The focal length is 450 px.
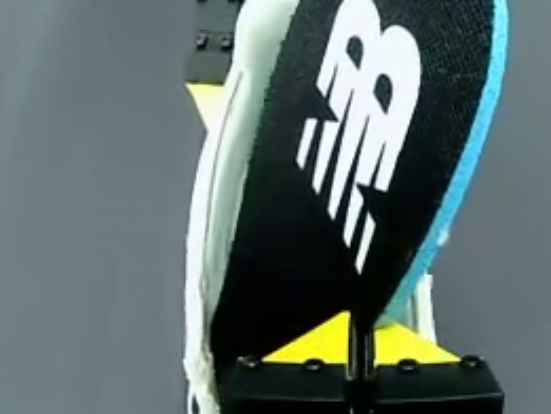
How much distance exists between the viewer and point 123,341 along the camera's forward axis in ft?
0.770

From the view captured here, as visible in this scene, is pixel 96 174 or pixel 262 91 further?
pixel 96 174

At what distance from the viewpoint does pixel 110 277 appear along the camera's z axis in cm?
23.9

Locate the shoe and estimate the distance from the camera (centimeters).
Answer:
(224, 142), 14.8 centimeters

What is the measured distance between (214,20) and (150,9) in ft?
0.347

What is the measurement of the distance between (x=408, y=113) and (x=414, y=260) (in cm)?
2.9

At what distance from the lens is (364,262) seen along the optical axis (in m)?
0.095

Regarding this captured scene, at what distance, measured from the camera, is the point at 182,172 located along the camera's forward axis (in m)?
0.237

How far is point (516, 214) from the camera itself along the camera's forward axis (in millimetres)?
201

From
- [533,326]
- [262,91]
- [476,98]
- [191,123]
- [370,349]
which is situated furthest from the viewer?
[191,123]

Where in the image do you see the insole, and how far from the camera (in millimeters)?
(362, 119), 89 millimeters

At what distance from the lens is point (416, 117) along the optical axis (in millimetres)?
78

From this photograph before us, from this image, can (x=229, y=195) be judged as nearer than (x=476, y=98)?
No

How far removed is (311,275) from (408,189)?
37 millimetres

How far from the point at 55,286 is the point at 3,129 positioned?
115 millimetres

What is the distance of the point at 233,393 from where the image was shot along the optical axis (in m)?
0.080

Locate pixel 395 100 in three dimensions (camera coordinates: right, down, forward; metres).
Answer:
(0.023, -0.020, 0.081)

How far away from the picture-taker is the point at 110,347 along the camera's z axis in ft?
0.773

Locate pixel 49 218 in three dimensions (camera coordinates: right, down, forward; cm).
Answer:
(-14.2, 1.1, 25.2)
